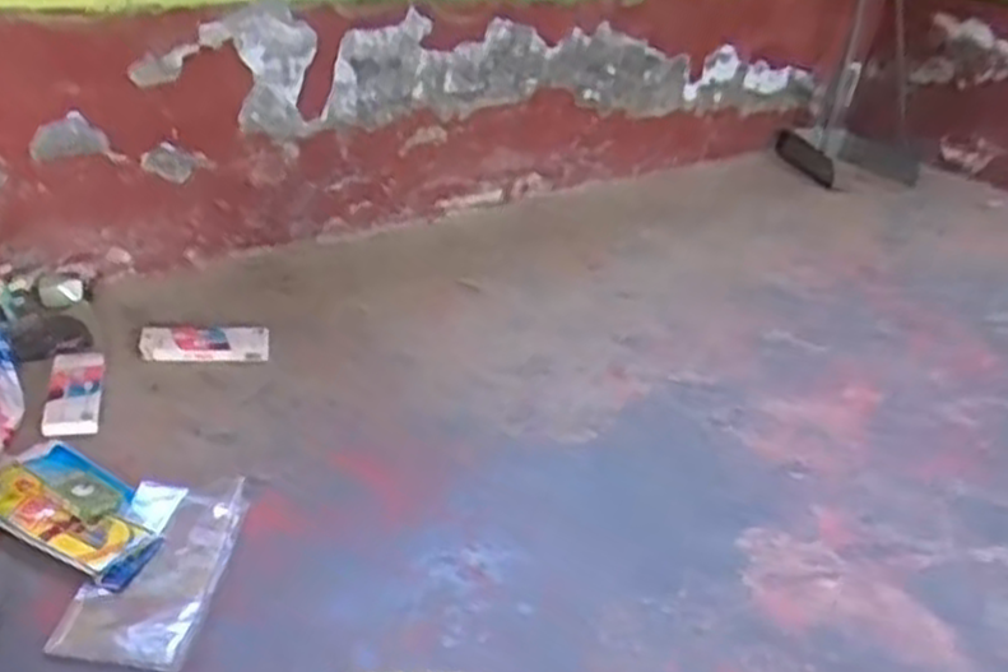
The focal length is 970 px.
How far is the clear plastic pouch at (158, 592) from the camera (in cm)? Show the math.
Opposite edges: (227, 479), (139, 670)
Actual span ≈ 26.0 cm
Span in pixels = √((227 − 139)² + (670 − 479)²) = 210 px
Distance from the camera = focal length × actual span / span in pixels = 970 × 26.0 / 210 = 120.1 cm
